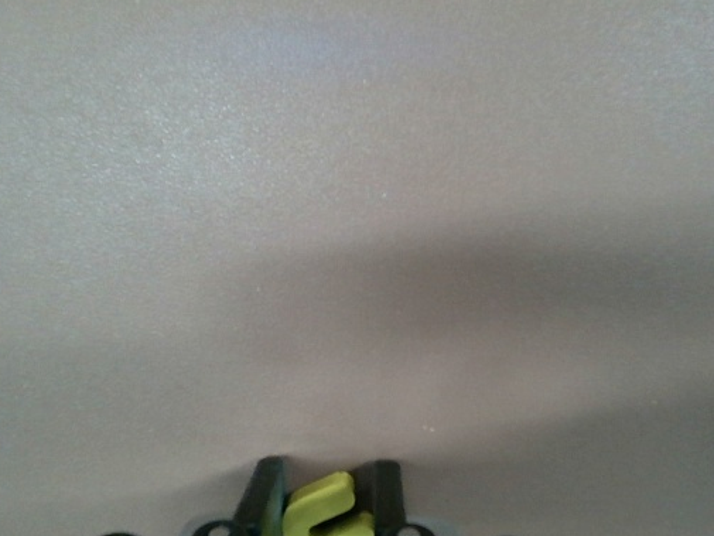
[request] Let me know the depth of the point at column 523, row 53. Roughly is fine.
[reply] 14 cm
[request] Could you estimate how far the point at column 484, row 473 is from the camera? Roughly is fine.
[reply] 15 cm
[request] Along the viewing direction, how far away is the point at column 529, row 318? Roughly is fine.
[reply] 15 cm
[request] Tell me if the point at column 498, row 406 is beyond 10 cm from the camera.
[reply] yep
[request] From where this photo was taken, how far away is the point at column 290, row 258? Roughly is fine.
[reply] 15 cm
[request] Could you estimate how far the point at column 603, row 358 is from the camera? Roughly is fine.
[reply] 15 cm
